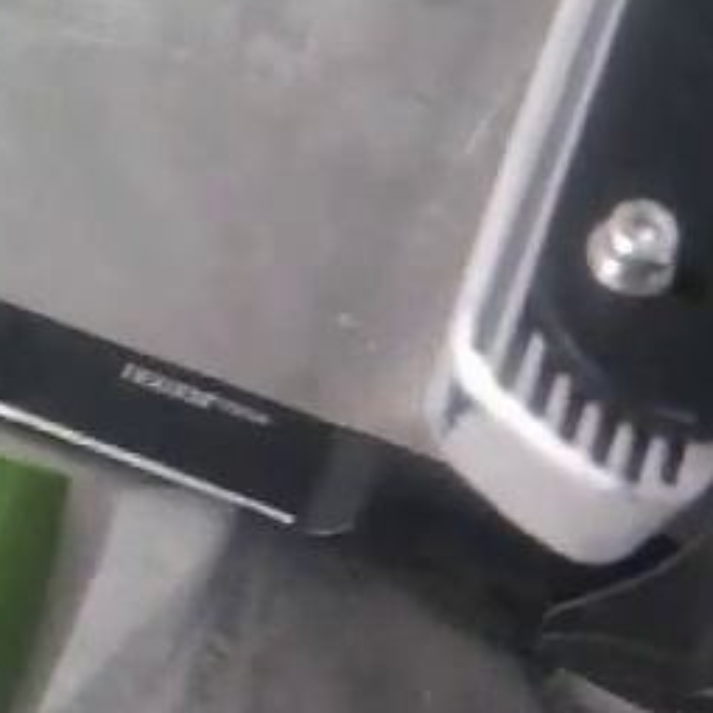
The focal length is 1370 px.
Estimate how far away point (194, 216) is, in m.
0.250
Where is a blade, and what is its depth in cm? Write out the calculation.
Pixel: (185, 426)
Opposite edges: (12, 420), (49, 320)
Size in the image = √((49 − 12)² + (420 − 320)²) = 107 px
Real size ≈ 1.8 cm
Distance from the camera = focal length × real size ÷ size in the image = 1370 × 1.8 ÷ 107 = 23.0 cm
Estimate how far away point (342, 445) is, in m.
0.242
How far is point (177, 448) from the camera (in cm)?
23.1
